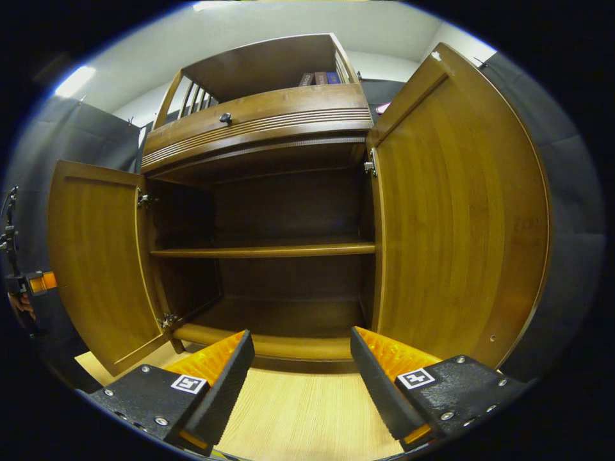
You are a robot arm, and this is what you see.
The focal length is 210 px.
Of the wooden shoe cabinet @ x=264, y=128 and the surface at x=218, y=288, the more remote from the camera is the surface at x=218, y=288.
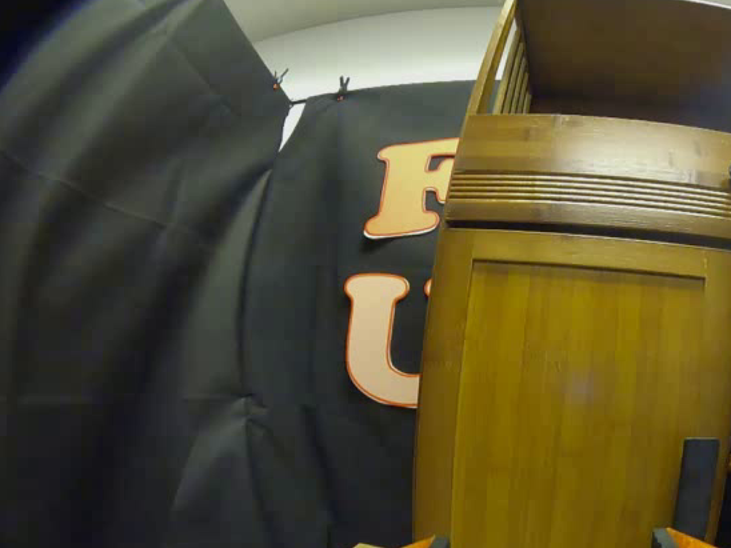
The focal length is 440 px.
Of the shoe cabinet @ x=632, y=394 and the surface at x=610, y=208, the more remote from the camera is the surface at x=610, y=208.
